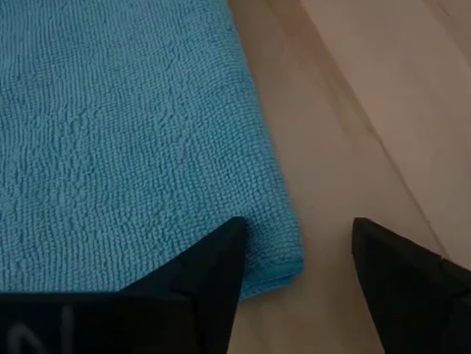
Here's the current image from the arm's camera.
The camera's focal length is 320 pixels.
> how far forward along the gripper's pointing direction is the cloth near 117,155 relative to the finger tips
20 mm.
> For pointing straight at the cloth near 117,155, is the needed shift up or down in the camera frame?
Up.
> Lateral offset direction of the cloth near 117,155 relative to the TCP: left or right?
Left.
